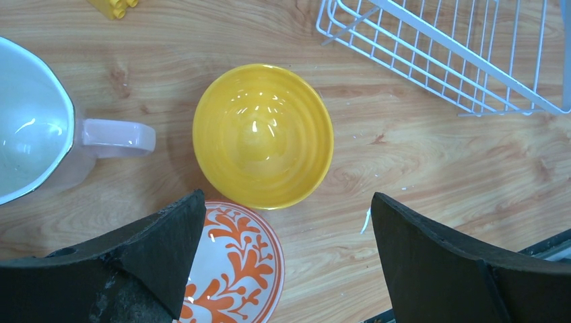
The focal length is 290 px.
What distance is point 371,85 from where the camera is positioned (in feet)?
1.184

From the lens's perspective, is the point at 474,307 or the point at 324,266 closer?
the point at 474,307

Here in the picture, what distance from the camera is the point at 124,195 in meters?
0.245

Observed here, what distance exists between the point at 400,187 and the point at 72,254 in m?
0.352

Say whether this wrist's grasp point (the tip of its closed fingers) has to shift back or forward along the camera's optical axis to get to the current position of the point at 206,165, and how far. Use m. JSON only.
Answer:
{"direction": "forward", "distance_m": 0.077}

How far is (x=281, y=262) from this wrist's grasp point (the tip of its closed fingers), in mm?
105

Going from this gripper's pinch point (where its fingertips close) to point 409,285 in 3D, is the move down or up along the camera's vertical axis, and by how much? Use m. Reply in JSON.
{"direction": "down", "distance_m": 0.026}

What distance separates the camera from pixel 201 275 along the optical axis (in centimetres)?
25.2

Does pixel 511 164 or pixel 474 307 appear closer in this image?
pixel 474 307

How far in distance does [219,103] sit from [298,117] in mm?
77

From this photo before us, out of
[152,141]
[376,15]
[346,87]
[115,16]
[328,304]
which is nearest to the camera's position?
[152,141]

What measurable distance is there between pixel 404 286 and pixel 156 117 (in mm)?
240

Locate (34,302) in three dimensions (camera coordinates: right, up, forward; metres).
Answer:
(-0.047, -0.025, 0.052)

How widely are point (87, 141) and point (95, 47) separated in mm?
140

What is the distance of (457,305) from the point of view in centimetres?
7.5

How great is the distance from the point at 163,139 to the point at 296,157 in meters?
0.123

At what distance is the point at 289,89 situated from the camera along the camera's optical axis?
26.8cm

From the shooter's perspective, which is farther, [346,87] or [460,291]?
[346,87]

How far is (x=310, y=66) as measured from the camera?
329mm

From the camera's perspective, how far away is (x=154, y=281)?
93mm

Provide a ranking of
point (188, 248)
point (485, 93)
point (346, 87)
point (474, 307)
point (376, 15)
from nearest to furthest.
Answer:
point (474, 307) → point (188, 248) → point (346, 87) → point (376, 15) → point (485, 93)

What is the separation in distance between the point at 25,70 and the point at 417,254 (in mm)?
204

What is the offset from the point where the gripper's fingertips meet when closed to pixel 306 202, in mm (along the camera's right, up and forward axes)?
(18, -23, 163)

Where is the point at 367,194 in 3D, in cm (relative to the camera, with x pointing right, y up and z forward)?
(9.1, -3.5, 34.4)

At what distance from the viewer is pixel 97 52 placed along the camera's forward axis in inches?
9.67

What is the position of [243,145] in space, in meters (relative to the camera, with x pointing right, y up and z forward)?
(-0.044, 0.017, 0.271)

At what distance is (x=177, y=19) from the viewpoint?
0.900 ft
